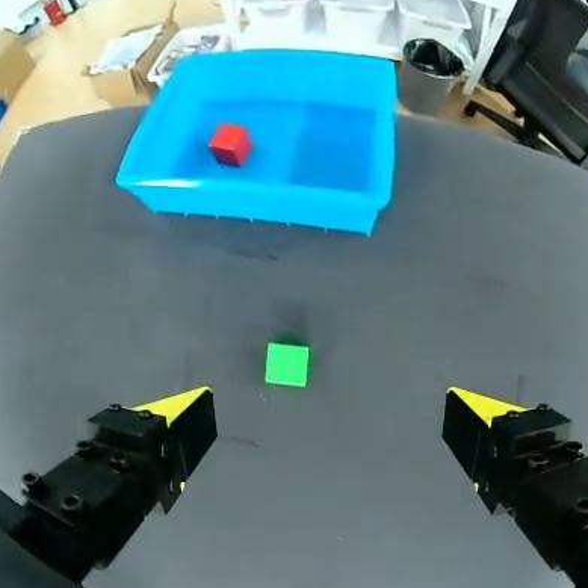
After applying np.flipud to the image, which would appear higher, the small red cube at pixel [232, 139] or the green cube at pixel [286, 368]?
the green cube
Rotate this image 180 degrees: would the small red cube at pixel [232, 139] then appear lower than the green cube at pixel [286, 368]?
yes
